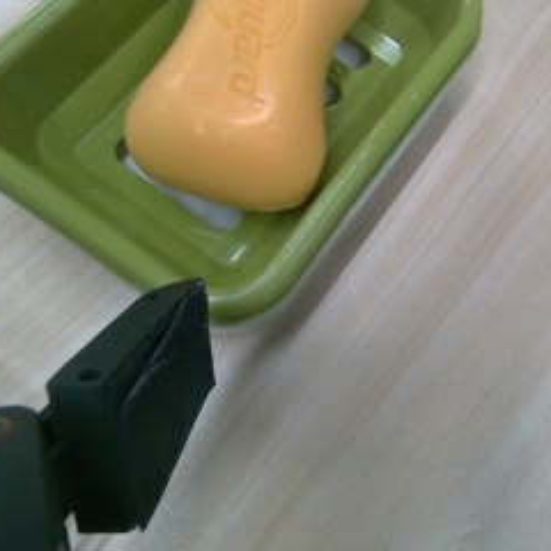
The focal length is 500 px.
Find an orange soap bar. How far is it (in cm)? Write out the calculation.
Position in the image: (226, 129)
Edge pixels: (157, 65), (321, 109)
Size in pixels = √((321 - 157)² + (109 - 65)²) = 170 px
True size ≈ 4.2 cm
Distance from the camera = focal length · true size / size in pixels = 500 · 4.2 / 170 = 12.4 cm
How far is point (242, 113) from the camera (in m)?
0.120
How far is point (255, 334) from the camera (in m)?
0.149
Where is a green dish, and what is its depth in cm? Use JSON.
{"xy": [44, 95], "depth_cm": 13.5}
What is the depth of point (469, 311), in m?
0.161
